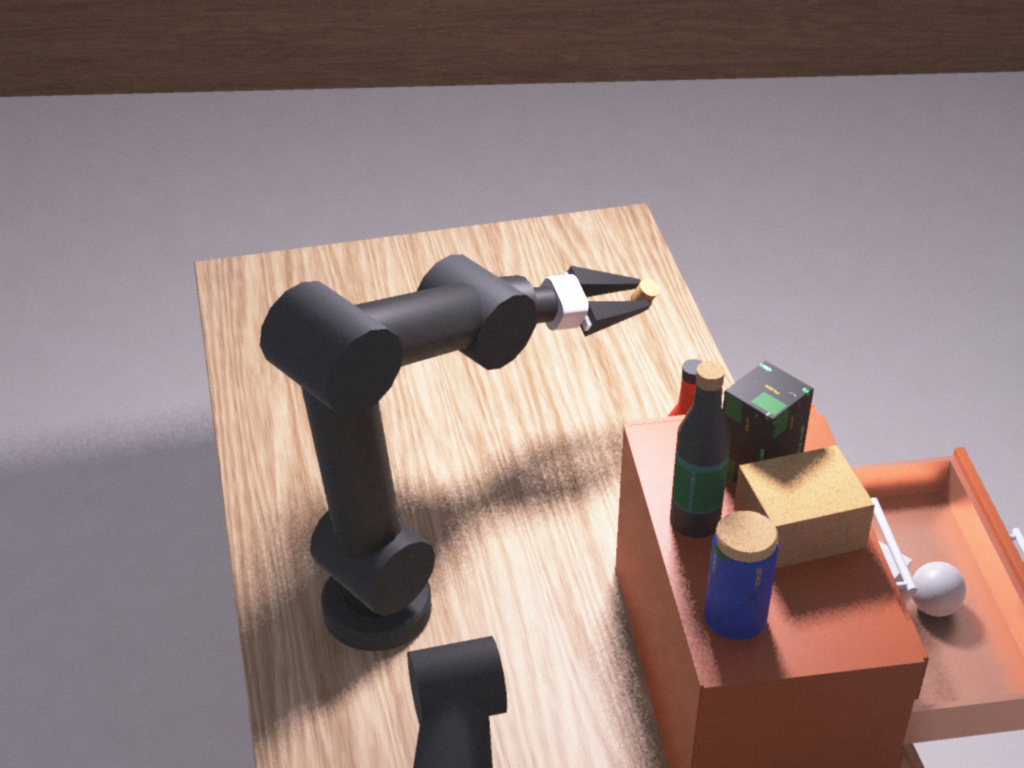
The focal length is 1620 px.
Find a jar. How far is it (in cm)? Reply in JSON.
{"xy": [741, 575], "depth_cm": 168.8}
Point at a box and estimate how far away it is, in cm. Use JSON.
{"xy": [808, 503], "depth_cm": 182.0}
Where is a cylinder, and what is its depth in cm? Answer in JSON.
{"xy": [645, 291], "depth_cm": 220.7}
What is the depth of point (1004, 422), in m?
3.59
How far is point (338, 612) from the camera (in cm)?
208.6
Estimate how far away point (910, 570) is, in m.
2.06
